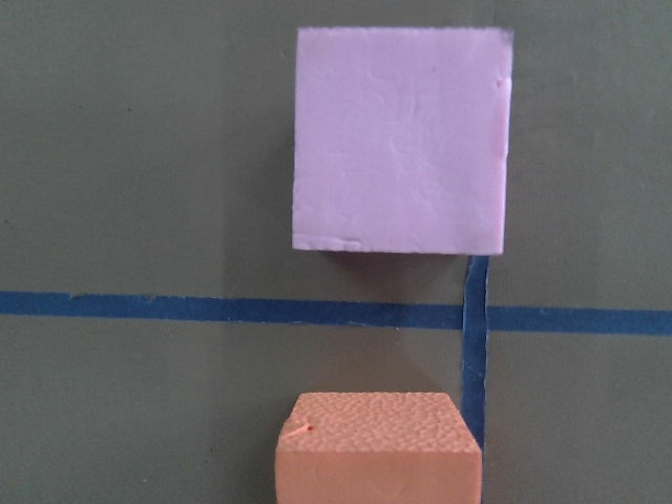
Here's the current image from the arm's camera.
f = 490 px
Query: How broad is the pink block, in m? Tell me briefly.
Result: About 0.060 m across.
Query: At what distance from the camera does the pink block appear, in m? Tell me briefly.
Result: That's 0.137 m.
